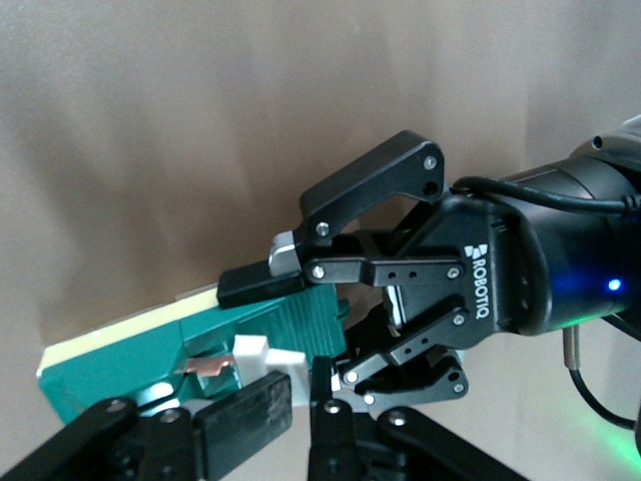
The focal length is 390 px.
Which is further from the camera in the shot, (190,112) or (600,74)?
(600,74)

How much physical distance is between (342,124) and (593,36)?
0.169m

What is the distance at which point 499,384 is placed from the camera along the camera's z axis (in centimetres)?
30.3

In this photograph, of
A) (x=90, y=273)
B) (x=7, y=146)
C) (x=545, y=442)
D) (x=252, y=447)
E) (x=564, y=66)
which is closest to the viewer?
(x=252, y=447)

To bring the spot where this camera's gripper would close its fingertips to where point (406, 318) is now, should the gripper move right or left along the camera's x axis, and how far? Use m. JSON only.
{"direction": "right", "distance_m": 0.048}

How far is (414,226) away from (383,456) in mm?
92

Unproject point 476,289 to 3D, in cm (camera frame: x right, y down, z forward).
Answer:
(6.8, 2.1, 17.0)

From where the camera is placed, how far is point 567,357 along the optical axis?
0.687 ft

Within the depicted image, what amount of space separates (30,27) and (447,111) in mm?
176

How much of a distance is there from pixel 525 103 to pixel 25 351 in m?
0.274

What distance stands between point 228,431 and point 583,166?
16.8cm

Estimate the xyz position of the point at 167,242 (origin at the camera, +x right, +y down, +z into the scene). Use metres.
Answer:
(-0.066, 0.000, 0.164)

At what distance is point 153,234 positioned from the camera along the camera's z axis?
0.528 feet

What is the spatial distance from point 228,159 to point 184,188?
0.022 metres

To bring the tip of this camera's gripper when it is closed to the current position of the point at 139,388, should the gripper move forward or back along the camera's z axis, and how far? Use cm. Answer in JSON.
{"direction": "back", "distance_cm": 3.2}

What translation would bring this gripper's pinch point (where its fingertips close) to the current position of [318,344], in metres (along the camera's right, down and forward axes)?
(0.009, -0.013, 0.014)

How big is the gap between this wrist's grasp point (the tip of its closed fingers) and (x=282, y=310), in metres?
0.032

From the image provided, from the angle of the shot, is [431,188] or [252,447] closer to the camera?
[252,447]

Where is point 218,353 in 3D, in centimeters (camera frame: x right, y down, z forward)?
(-4.2, 4.5, 15.7)

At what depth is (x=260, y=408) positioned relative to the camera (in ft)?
0.409

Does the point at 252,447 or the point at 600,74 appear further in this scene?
the point at 600,74

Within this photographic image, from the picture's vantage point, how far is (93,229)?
5.95 inches

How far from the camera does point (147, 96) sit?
0.473 ft

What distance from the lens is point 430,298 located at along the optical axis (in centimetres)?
17.1

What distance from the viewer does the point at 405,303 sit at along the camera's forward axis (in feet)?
0.563

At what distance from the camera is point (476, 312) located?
0.176 meters

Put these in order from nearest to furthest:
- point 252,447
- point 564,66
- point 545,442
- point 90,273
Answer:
point 252,447, point 90,273, point 564,66, point 545,442
